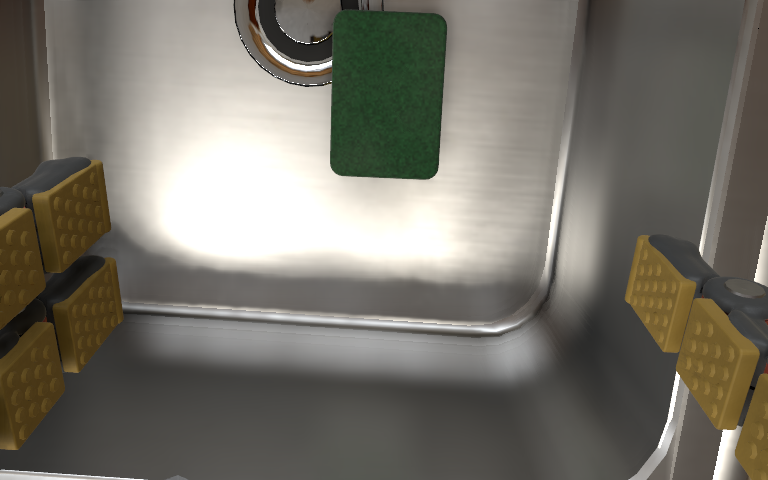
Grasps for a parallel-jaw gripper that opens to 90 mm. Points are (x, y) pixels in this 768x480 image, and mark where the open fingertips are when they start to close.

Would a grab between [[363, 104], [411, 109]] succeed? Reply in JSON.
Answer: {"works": false, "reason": "too_narrow"}

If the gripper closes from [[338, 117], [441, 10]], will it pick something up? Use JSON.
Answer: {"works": false, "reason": "finger_hits_object"}

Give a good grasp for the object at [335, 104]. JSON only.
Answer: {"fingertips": [[318, 92], [458, 99]]}

